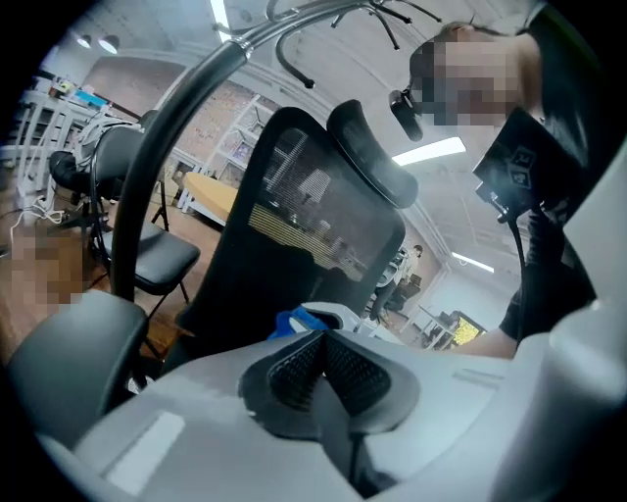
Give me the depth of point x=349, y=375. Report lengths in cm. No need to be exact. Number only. 8
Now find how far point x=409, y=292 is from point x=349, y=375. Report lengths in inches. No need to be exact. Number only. 125
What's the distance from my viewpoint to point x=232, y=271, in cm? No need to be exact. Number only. 24
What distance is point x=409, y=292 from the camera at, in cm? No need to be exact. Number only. 263
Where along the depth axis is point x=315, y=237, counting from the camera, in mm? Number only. 324
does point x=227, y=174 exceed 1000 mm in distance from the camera yes
